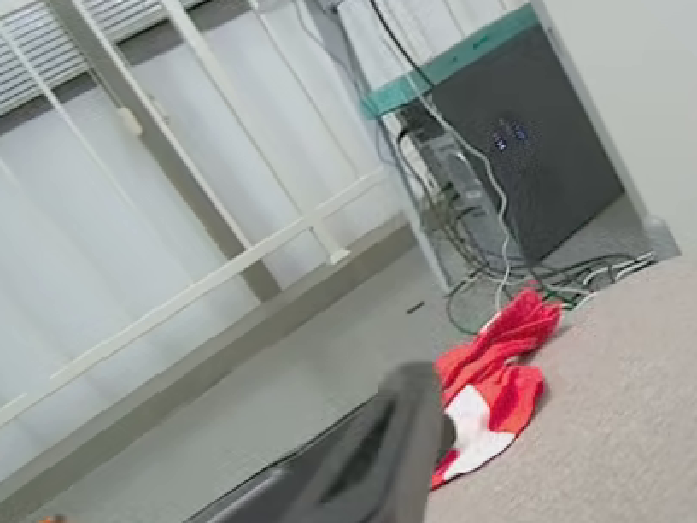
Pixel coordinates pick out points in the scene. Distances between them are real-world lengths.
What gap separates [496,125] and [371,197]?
1.091 meters

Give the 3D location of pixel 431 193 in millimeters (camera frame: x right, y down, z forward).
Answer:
(193, -160, 2051)

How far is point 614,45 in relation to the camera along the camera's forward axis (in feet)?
3.059

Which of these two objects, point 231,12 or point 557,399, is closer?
point 557,399

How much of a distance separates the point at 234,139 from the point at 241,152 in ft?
0.147

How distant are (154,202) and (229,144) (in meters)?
0.277

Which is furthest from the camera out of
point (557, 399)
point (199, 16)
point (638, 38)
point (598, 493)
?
point (199, 16)

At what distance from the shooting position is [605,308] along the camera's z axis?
0.551 m

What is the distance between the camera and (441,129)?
6.093 ft

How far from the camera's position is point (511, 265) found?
1985 millimetres

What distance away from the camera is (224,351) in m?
2.810

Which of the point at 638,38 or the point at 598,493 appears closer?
the point at 598,493

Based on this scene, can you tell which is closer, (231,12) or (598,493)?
(598,493)

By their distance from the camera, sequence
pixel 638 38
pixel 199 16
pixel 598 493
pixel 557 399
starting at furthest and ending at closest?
pixel 199 16, pixel 638 38, pixel 557 399, pixel 598 493

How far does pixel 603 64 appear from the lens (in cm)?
96.6

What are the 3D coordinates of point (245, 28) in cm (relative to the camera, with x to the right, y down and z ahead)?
(-28.7, -68.7, 273.1)

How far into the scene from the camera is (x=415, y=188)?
2088 mm

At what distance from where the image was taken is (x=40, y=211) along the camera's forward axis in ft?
8.781

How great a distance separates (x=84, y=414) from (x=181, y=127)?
0.894 metres

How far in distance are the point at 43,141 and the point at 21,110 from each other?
94 millimetres

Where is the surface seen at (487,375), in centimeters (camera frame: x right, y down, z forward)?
(8.2, 7.0, 51.4)

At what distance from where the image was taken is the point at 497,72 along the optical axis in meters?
1.914

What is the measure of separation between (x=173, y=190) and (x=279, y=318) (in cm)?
49.2
